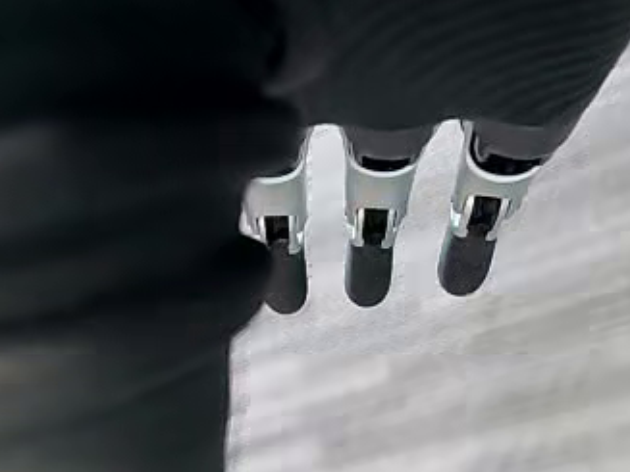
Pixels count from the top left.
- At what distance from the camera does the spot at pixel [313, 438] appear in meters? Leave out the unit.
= 0.592
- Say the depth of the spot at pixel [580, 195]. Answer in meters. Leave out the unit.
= 0.592
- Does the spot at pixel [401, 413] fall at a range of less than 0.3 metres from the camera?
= no
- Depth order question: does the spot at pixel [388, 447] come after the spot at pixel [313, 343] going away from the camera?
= no
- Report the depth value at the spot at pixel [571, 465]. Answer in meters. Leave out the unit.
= 0.484
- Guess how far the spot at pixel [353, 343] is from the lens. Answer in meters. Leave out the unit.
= 0.621
